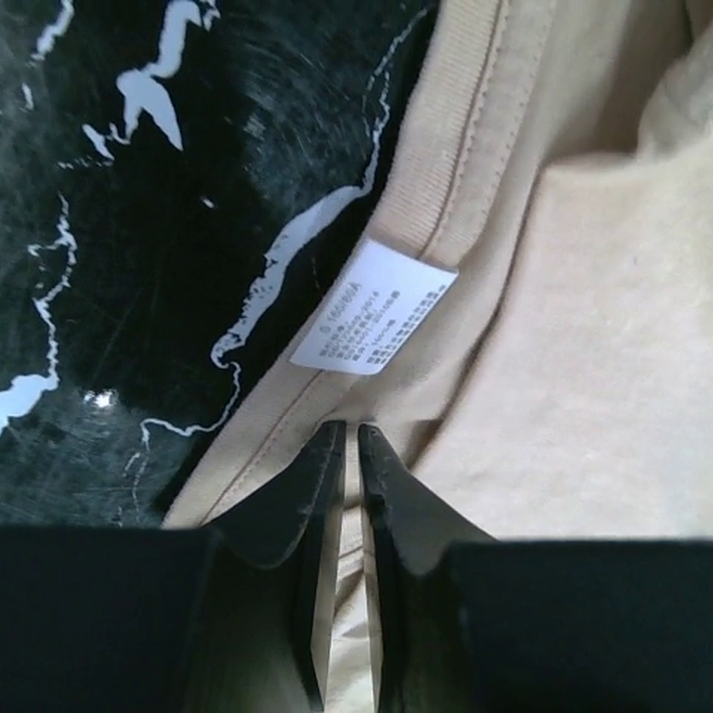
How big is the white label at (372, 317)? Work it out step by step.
True size ≈ 3.1 cm
Opposite edges: (339, 371), (409, 258)
Size in pixels = √((409 − 339)² + (371 − 258)²) = 133 px
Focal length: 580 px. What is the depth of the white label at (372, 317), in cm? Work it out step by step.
Distance from the camera = focal length × true size ÷ size in pixels = 580 × 3.1 ÷ 133 = 13.5 cm
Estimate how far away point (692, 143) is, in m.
0.13
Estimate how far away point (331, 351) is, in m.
0.13
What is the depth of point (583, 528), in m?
0.21
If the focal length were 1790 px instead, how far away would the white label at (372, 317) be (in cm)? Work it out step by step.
Distance from the camera = focal length × true size ÷ size in pixels = 1790 × 3.1 ÷ 133 = 41.7 cm
